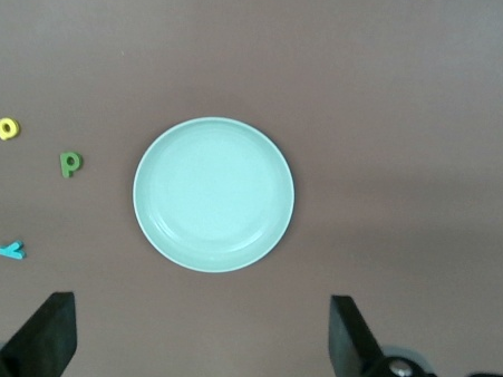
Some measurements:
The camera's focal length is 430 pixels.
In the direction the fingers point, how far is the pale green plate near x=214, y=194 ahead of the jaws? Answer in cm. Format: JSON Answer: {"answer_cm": 38.6}
